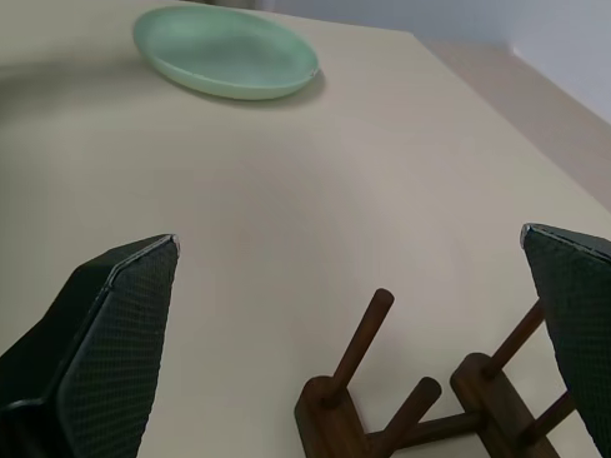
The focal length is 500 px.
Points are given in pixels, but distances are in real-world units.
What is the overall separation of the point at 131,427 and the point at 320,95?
444 millimetres

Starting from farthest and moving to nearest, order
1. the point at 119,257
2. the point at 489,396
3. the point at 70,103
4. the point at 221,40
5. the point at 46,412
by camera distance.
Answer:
1. the point at 221,40
2. the point at 70,103
3. the point at 489,396
4. the point at 119,257
5. the point at 46,412

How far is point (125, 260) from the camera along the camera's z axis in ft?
0.257

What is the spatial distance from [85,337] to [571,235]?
8.2cm

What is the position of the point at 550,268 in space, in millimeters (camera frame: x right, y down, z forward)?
(46, 7, 93)

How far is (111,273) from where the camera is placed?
7.4 cm

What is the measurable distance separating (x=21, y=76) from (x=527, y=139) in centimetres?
48.5

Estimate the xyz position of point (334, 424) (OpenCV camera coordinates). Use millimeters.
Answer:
(13, 85, 217)

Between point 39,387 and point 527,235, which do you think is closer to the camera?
point 39,387

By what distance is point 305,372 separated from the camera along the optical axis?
0.253 m

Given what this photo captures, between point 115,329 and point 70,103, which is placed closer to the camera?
point 115,329

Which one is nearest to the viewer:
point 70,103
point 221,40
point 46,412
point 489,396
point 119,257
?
point 46,412

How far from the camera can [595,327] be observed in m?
0.078

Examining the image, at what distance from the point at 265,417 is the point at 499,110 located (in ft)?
1.532

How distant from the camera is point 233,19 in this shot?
54.9 centimetres

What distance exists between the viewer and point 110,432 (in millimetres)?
68

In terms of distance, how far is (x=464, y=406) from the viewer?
0.839ft

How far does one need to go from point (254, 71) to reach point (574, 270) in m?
0.443

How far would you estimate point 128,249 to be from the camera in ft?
0.281

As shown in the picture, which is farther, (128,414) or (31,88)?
(31,88)

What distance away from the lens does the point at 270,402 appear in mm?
238

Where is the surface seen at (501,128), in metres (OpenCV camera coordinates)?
(0.211, -0.109, 0.526)

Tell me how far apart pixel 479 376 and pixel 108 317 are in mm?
230
